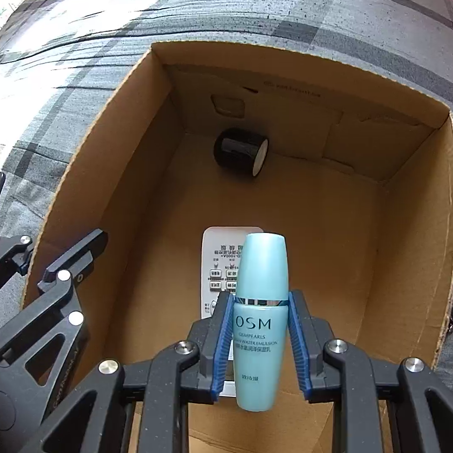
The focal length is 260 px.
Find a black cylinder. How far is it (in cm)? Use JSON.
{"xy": [238, 151], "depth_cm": 20.0}
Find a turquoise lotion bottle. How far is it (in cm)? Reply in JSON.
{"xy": [261, 276], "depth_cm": 11.2}
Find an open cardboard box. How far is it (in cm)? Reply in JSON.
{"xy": [70, 193], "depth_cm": 11.9}
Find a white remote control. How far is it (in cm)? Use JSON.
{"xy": [220, 259], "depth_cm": 18.6}
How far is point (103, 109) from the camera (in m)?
0.12
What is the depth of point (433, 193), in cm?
13.3
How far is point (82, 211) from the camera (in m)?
0.13
